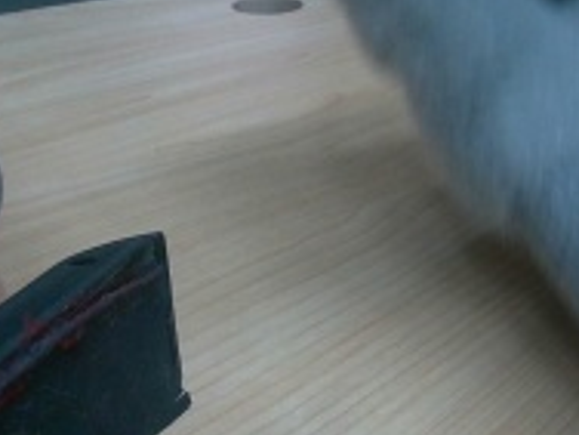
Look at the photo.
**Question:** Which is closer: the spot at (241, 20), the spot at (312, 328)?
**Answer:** spot at (312, 328)

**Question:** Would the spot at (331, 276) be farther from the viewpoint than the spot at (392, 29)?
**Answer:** Yep

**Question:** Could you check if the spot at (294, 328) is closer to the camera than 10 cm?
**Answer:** Nope

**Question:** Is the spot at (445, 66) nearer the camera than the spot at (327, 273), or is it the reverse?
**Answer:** spot at (445, 66)

